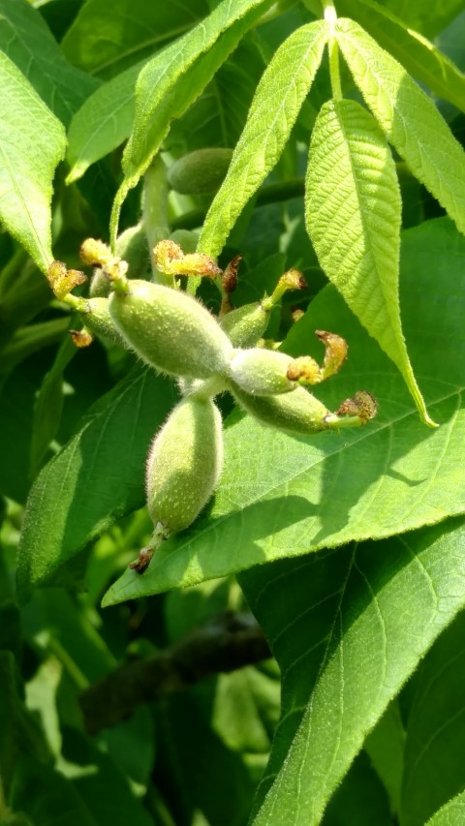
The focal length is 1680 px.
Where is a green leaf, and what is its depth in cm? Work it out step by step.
Position in the image: (360, 223)
Edge pixels: (331, 101), (427, 423)
Apparent span = √((427 - 331)² + (423 - 101)²) = 336 px
True span ≈ 5.9 cm
Distance from the camera = focal length × true span / apparent span = 1680 × 5.9 / 336 = 29.5 cm
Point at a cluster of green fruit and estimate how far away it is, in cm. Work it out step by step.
Position in the image: (202, 370)
Edge pixels: (92, 239), (295, 431)
Apparent span = √((295 - 92)² + (431 - 239)²) = 279 px
True span ≈ 5.1 cm
Distance from the camera = focal length × true span / apparent span = 1680 × 5.1 / 279 = 30.7 cm
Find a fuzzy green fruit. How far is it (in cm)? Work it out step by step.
Position in the image: (184, 464)
Edge pixels: (167, 530), (202, 398)
Apparent span = √((202 - 167)² + (530 - 398)²) = 137 px
True span ≈ 2.5 cm
Distance from the camera = focal length × true span / apparent span = 1680 × 2.5 / 137 = 30.7 cm
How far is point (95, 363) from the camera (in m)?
0.46
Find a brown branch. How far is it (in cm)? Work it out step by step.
Position in the image: (174, 669)
Edge pixels: (83, 712), (260, 628)
Apparent span = √((260 - 83)² + (712 - 628)²) = 196 px
True span ≈ 6.1 cm
Distance from the camera = focal length × true span / apparent span = 1680 × 6.1 / 196 = 52.3 cm
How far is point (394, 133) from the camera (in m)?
0.30
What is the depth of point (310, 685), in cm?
31.7
